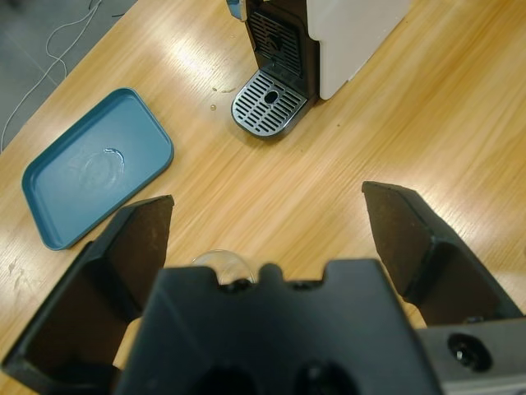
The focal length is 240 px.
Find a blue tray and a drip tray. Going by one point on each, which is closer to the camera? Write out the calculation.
Blue tray: pixel (117, 147), depth ≈ 37.1 cm
Drip tray: pixel (265, 106), depth ≈ 30.9 cm
Compare the depths: 30.9 < 37.1
Closer: drip tray
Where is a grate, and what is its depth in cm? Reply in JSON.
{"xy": [276, 41], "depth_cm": 25.0}
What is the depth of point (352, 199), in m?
0.29
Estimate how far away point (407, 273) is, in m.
0.09
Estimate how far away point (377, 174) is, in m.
0.29
